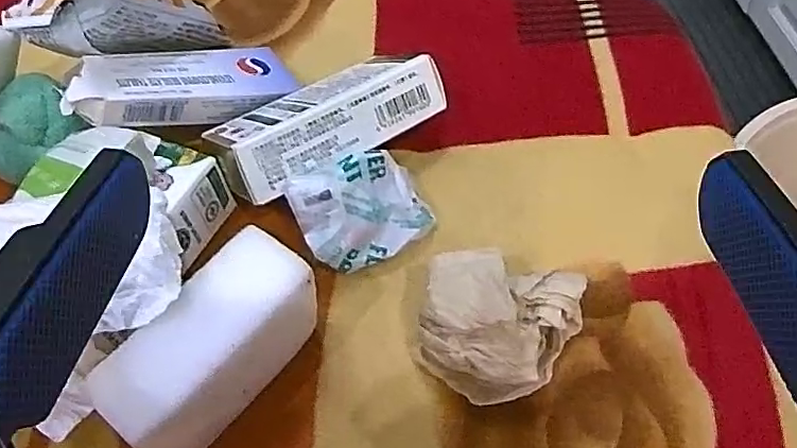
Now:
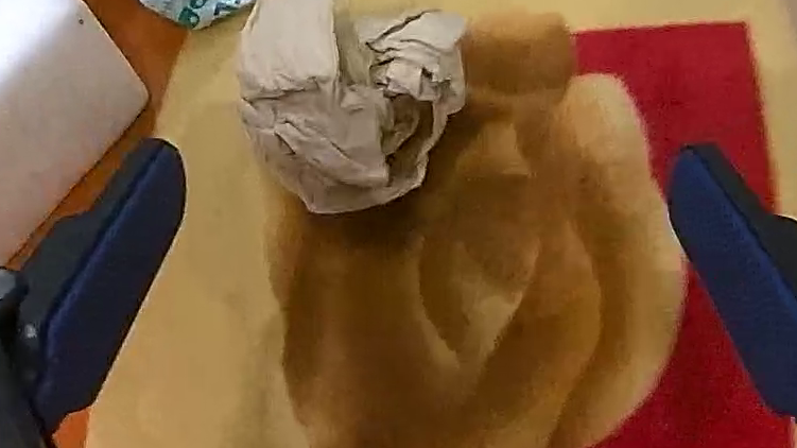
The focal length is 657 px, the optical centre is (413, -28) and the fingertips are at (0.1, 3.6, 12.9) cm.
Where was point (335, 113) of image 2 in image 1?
[512, 342]
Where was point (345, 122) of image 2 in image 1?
[518, 348]
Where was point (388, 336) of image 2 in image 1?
out of view
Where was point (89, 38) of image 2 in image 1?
[308, 293]
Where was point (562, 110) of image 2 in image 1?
[627, 327]
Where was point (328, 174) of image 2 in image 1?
[502, 380]
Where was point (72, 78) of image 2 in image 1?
[293, 322]
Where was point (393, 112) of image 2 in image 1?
[543, 338]
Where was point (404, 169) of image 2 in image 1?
[542, 372]
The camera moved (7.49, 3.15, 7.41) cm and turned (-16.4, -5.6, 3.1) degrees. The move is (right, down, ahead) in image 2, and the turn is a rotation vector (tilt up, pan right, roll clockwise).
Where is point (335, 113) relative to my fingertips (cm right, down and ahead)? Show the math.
Same point in image 1: (512, 342)
Lens distortion: large, but it mostly cancels out here
With the camera's turn undone = (512, 342) rotated by (16.4, 5.6, -3.1) degrees = (578, 121)
Parallax in x = 578 - 335 = 243 px
Pixels from centre = 578 - 413 = 165 px
Depth = (focal length * move right - pixels from centre * move ahead) / parallax = (657 * 7.49 - 165 * 7.41) / 243 = (4920.93 - 1222.65) / 243 = 3698.28 / 243 = 15.2 cm
Right of the camera = (x - centre x) * depth / focal length = (335 - 413) * 15.2 / 657 = -1.8 cm
Down from the camera = (y - centre y) * depth / focal length = (113 - (-28)) * 15.2 / 657 = 3.3 cm
From the fingertips = (right, down, depth) - fingertips = (-1.8, 3.3, 15.2) - (0.1, 3.6, 12.9) = (-1.9, -0.3, 2.3) cm
Between the fingers? no
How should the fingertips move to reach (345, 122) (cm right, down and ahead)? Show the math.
Same point in image 1: (518, 348)
Lens distortion: too large to triangulate
Depth ~ 14.2 cm
Right of the camera = (x - centre x) * depth / focal length = (345 - 413) * 14.2 / 657 = -1.5 cm
Down from the camera = (y - centre y) * depth / focal length = (122 - (-28)) * 14.2 / 657 = 3.2 cm
From the fingertips = (right, down, depth) - fingertips = (-1.5, 3.2, 14.2) - (0.1, 3.6, 12.9) = (-1.6, -0.4, 1.3) cm
Between the fingers? maybe
